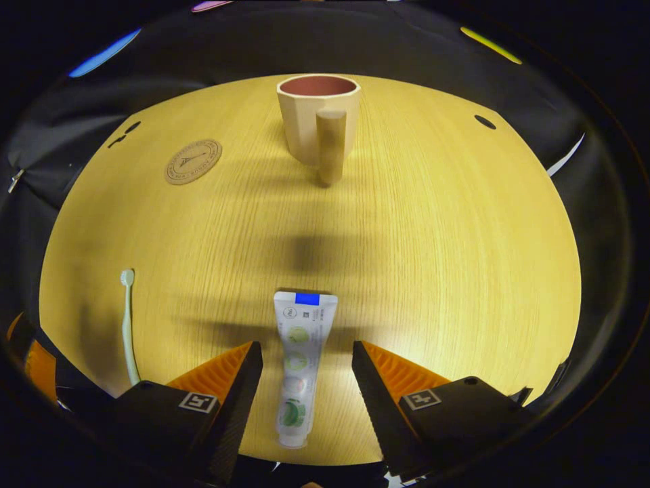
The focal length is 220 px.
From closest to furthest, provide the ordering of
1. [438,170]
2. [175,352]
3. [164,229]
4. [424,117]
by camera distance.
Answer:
[175,352] → [164,229] → [438,170] → [424,117]

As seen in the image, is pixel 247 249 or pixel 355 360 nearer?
pixel 355 360

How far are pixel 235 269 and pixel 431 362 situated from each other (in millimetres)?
215

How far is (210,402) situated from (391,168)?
289 millimetres

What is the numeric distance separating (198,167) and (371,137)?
0.807ft

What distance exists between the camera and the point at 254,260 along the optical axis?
0.196 m

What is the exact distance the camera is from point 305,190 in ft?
0.748

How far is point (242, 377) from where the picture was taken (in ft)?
0.286

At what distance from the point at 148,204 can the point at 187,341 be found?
0.221 meters

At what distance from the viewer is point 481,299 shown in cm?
18.1

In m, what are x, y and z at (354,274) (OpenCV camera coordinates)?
(0.027, 0.030, 0.192)

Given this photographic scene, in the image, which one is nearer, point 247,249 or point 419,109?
point 247,249

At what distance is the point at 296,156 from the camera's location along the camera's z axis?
24.1 centimetres

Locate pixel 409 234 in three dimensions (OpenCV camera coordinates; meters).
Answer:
(0.085, -0.011, 0.207)

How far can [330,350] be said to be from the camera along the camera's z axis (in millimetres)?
165

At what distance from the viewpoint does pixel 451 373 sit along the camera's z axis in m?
0.151

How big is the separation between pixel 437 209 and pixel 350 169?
11.4cm

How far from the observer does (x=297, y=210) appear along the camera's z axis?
218 millimetres

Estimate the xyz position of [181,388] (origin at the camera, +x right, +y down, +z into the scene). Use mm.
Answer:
(-66, 79, 65)

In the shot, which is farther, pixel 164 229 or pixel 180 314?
pixel 164 229

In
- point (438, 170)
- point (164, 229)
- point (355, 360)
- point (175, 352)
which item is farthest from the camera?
point (438, 170)

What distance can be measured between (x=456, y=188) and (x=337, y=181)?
155 mm

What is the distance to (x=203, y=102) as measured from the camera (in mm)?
329
